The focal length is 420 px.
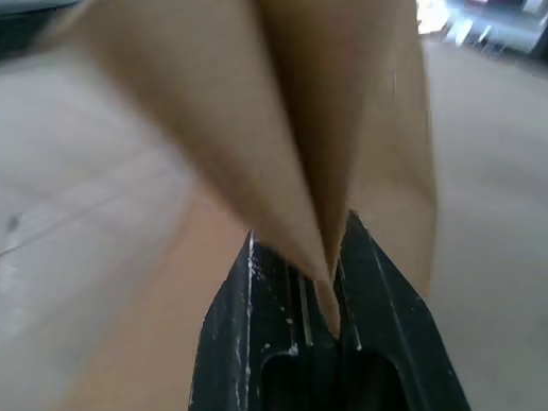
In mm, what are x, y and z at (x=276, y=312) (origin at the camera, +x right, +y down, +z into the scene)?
(0, 16, 62)

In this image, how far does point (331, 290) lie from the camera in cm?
6.6

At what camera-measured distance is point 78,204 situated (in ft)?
0.721

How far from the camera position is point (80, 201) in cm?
22.2

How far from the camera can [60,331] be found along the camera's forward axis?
0.154 metres

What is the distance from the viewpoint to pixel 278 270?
68 mm

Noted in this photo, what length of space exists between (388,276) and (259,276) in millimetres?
21

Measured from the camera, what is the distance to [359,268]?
0.069 metres

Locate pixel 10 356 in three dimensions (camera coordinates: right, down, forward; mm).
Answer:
(-91, 52, 142)

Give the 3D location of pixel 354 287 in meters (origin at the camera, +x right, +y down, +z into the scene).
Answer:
(0.012, 0.013, 0.066)

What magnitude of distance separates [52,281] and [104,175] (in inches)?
3.47

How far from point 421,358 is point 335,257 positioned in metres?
0.019

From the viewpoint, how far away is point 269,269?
6.8 centimetres

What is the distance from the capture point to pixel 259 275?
0.068 meters

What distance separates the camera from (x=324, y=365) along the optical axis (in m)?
0.061
